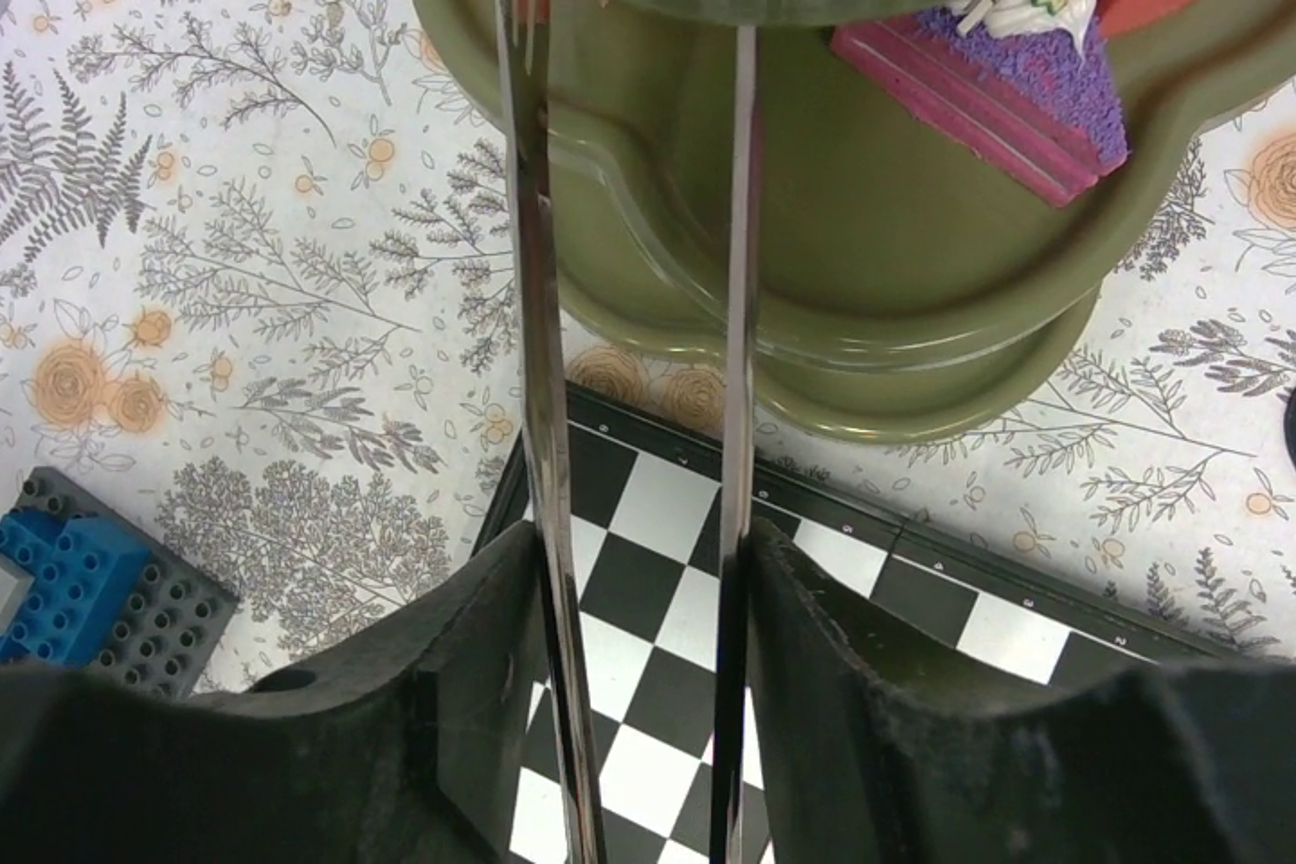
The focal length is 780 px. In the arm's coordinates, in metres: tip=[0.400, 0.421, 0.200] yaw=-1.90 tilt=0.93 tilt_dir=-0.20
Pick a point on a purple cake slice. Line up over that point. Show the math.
Purple cake slice: pixel (999, 81)
Spot straight below the gripper: (717, 506)
Gap right in the picture ≈ 0.074 m
Gap up in the picture ≈ 0.096 m
Picture right, in the arm's axes = (cos(yaw), sin(yaw)) = (cos(-1.90), sin(-1.90)) = (-0.323, -0.946)
Picture up, in the arm's axes = (-sin(yaw), cos(yaw)) = (0.946, -0.323)
Move = gap right × picture right + gap up × picture up = 0.074 × (-0.323, -0.946) + 0.096 × (0.946, -0.323) = (0.067, -0.101) m
New position = tip + move = (0.400, 0.421) + (0.067, -0.101) = (0.467, 0.320) m
Length of the move = √(0.067² + (-0.101)²) = 0.121 m
Lined up already (within 0.02 m)? 0.121 ≥ 0.02, so no
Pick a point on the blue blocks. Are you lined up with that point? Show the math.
Blue blocks: pixel (63, 585)
Spot straight below the gripper: (717, 506)
Gap right in the picture ≈ -0.301 m
Gap up in the picture ≈ -0.038 m
Picture right, in the arm's axes = (cos(yaw), sin(yaw)) = (cos(-1.90), sin(-1.90)) = (-0.323, -0.946)
Picture up, in the arm's axes = (-sin(yaw), cos(yaw)) = (0.946, -0.323)
Move = gap right × picture right + gap up × picture up = -0.301 × (-0.323, -0.946) + (-0.038) × (0.946, -0.323) = (0.061, 0.297) m
New position = tip + move = (0.400, 0.421) + (0.061, 0.297) = (0.461, 0.718) m
Length of the move = √(0.061² + 0.297²) = 0.303 m
Lined up (within 0.02 m)? 0.303 ≥ 0.02, so no
